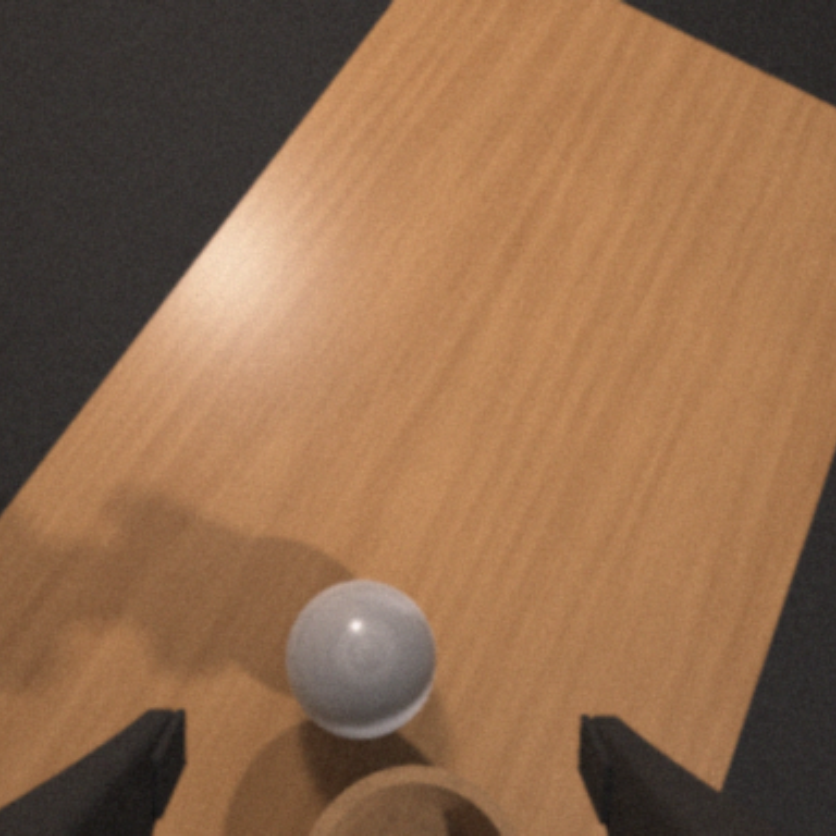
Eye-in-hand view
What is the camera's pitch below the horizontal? 69 degrees
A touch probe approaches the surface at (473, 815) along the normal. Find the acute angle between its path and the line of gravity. 71 degrees
